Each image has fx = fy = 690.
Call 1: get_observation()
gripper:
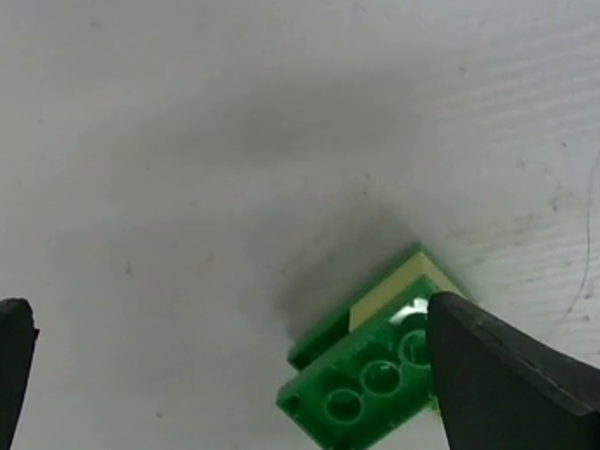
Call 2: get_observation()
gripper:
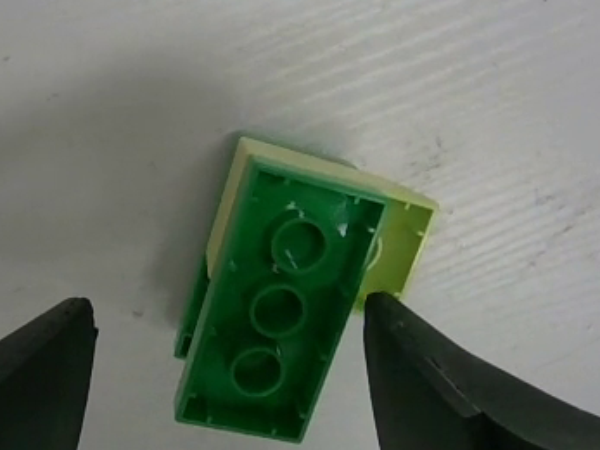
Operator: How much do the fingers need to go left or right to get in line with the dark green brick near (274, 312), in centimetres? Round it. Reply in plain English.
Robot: To line the gripper up with the dark green brick near (274, 312), it needs to move 1 centimetre to the right.
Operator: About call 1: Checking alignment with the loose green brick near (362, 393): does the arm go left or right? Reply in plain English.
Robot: With the gripper as reference, the loose green brick near (362, 393) sits to the right.
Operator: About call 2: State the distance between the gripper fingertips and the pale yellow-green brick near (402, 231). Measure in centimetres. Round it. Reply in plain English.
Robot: The gap between the jaw tips and the pale yellow-green brick near (402, 231) is about 5 centimetres.
